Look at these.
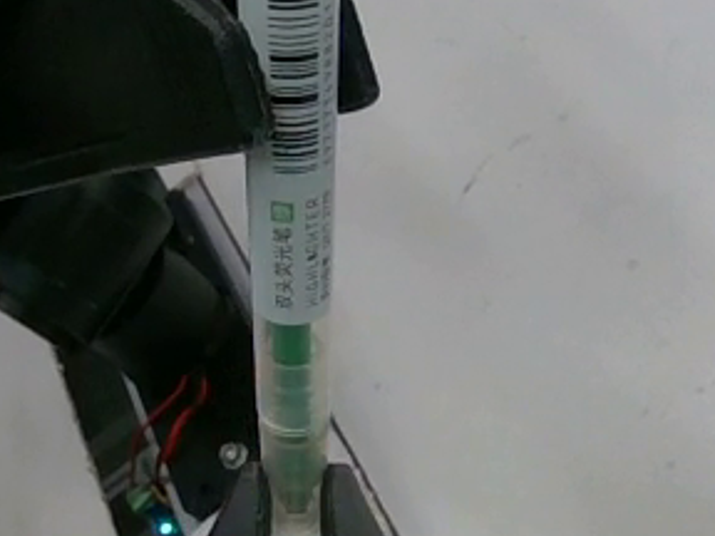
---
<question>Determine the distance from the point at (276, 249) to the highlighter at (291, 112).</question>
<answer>About 0.8 inches.</answer>
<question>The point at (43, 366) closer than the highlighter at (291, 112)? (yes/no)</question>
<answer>No.</answer>
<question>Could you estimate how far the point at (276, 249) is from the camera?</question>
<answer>About 4.6 inches.</answer>
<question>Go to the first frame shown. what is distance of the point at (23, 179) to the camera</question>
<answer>About 5.1 inches.</answer>
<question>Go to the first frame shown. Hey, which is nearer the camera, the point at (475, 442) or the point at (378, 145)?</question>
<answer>The point at (475, 442).</answer>
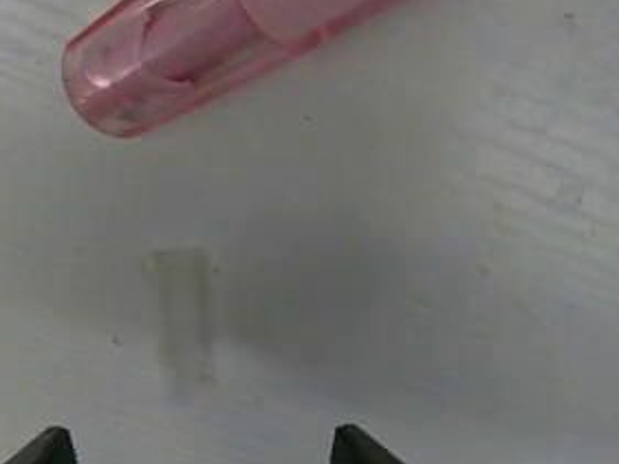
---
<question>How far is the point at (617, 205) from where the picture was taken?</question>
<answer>About 6.6 inches.</answer>
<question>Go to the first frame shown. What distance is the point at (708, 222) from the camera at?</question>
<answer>About 16.5 inches.</answer>
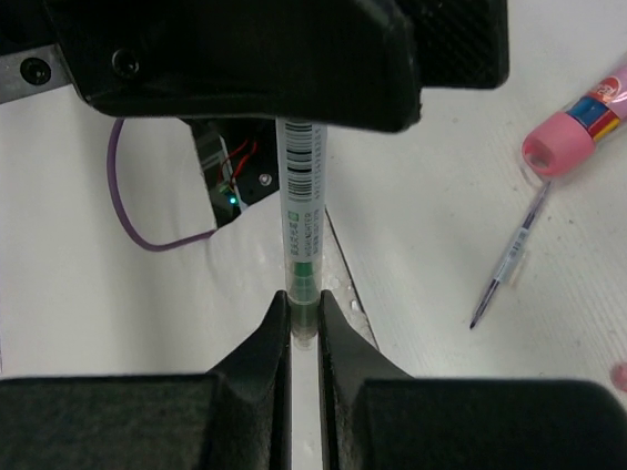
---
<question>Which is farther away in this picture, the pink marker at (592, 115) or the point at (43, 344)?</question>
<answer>The point at (43, 344).</answer>
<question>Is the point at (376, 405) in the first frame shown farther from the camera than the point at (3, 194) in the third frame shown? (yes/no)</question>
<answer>No.</answer>
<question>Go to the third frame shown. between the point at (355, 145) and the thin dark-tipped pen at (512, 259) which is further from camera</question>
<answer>The point at (355, 145).</answer>
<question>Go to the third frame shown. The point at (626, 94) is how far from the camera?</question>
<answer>About 12.4 inches.</answer>
